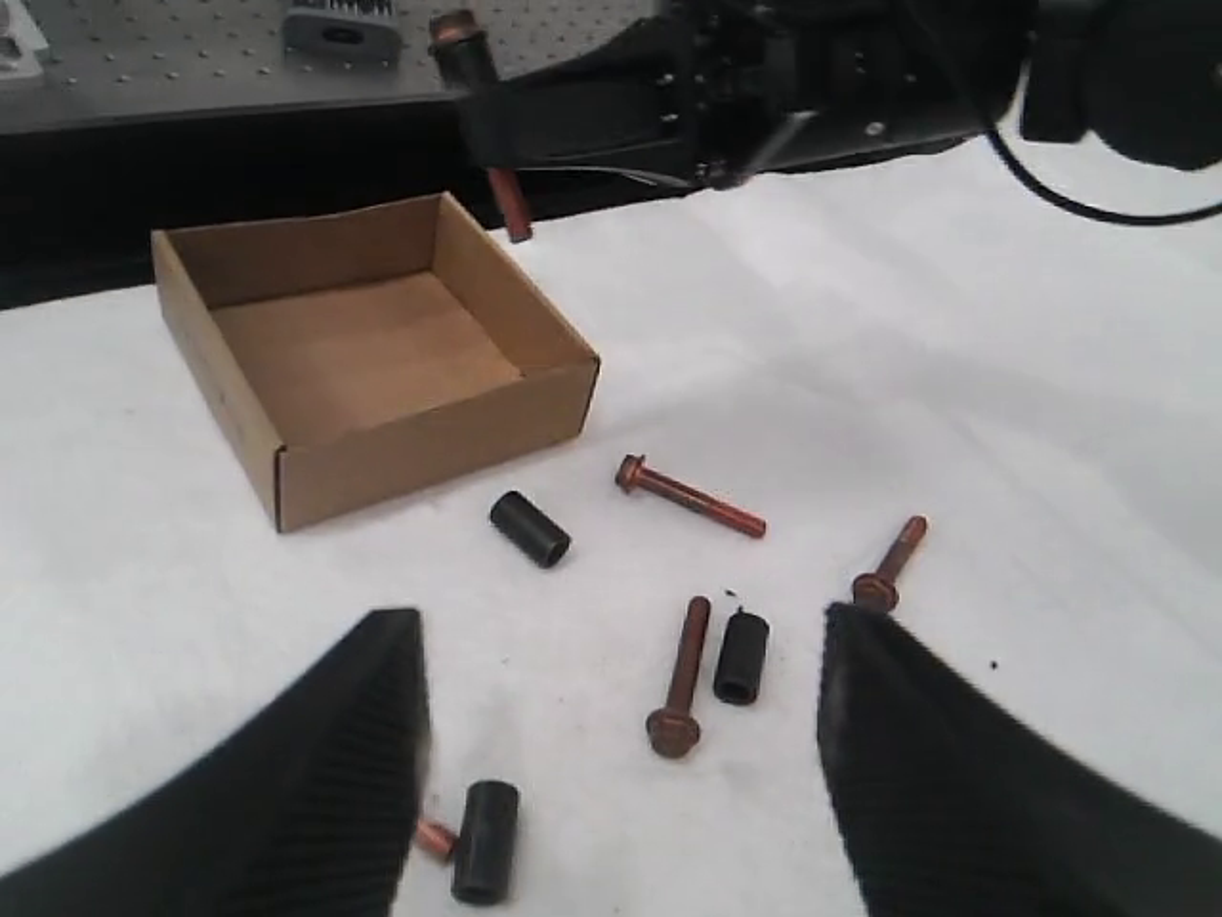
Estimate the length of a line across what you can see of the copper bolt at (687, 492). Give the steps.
True span ~ 7.2 cm
Opposite edges: (619, 468), (764, 520)
Span in pixels = sqrt((764 - 619)**2 + (520 - 468)**2) = 154 px
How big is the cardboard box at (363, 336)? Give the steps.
True span ~ 15.6 cm
Opposite edges: (201, 388), (530, 283)
Span in pixels = sqrt((530 - 201)**2 + (388 - 283)**2) = 345 px
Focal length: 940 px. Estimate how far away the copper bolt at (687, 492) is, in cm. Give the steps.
Depth = focal length * true span / span in pixels = 940 * 7.2 / 154 = 43.9 cm
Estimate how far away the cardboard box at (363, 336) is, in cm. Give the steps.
Depth = focal length * true span / span in pixels = 940 * 15.6 / 345 = 42.5 cm
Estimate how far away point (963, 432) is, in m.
0.532
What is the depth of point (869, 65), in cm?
30.3
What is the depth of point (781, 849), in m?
0.332
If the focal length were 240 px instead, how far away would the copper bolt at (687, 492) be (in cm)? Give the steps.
Depth = focal length * true span / span in pixels = 240 * 7.2 / 154 = 11.2 cm
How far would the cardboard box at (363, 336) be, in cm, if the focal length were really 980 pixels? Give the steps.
Depth = focal length * true span / span in pixels = 980 * 15.6 / 345 = 44.3 cm
